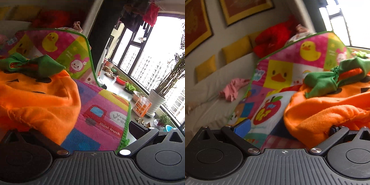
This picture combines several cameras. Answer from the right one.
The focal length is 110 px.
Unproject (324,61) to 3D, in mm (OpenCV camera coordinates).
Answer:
(276, -187, 566)

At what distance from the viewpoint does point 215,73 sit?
3.807 feet

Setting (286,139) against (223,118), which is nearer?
(286,139)

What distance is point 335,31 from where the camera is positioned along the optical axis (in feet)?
8.078

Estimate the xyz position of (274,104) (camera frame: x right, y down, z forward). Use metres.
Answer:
(-0.012, 0.043, 0.369)

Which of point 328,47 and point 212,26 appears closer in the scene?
point 328,47

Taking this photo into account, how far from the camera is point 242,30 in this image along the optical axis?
116.0 cm

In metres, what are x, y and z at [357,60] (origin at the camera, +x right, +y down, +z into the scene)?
(0.185, -0.077, 0.187)

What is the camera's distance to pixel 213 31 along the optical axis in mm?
1090

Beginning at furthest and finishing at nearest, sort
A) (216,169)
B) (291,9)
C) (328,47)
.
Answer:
(291,9)
(328,47)
(216,169)

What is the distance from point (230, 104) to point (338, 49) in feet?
2.718

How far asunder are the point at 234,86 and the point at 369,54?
2.412 m

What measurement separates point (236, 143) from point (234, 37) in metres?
1.445

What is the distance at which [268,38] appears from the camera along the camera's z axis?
989mm

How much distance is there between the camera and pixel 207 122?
2.260 ft

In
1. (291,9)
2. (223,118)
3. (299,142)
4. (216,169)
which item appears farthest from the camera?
(291,9)

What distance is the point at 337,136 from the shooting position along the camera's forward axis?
2.86 inches

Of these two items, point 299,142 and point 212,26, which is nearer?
point 299,142

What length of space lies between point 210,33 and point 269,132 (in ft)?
5.046

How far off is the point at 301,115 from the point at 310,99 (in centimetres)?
4.0

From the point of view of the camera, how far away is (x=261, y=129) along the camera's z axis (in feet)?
0.945

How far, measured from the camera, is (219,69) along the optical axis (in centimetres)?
116.0

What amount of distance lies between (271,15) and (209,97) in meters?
1.312
